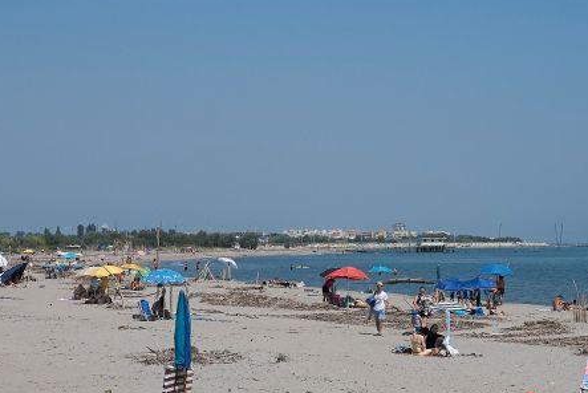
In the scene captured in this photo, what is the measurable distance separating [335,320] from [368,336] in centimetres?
596

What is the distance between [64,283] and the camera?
173ft

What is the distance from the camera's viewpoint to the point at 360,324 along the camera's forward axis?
29.0 metres

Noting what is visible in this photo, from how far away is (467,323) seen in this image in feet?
98.1

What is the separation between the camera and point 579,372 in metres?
16.9

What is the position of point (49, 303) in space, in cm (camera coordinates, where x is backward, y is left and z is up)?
(-3602, 1015, -450)

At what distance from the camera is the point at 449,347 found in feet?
62.7

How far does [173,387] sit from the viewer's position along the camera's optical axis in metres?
12.2

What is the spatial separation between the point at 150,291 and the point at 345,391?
109 ft

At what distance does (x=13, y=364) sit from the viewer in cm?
1752

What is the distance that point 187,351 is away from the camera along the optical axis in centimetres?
1263

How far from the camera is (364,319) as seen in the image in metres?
31.1

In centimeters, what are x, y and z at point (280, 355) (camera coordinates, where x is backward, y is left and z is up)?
(-1888, 29, -354)

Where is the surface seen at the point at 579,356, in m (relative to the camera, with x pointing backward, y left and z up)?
(-19.62, -6.72, -3.77)
